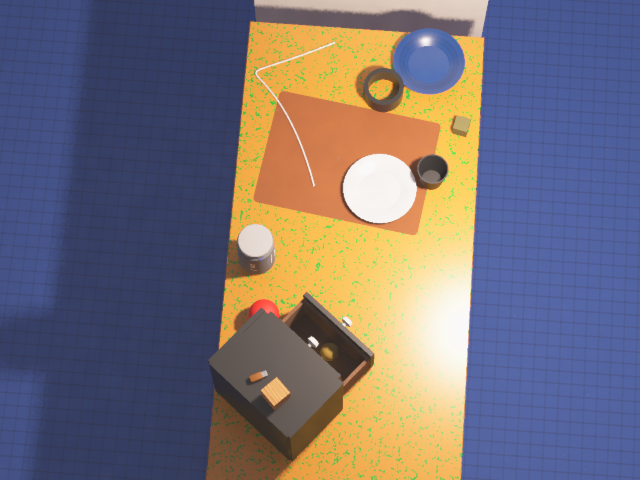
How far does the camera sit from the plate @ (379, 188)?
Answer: 4.44 m or so.
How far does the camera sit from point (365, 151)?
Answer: 4.48 m or so.
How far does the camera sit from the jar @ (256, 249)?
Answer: 4.26 m or so.
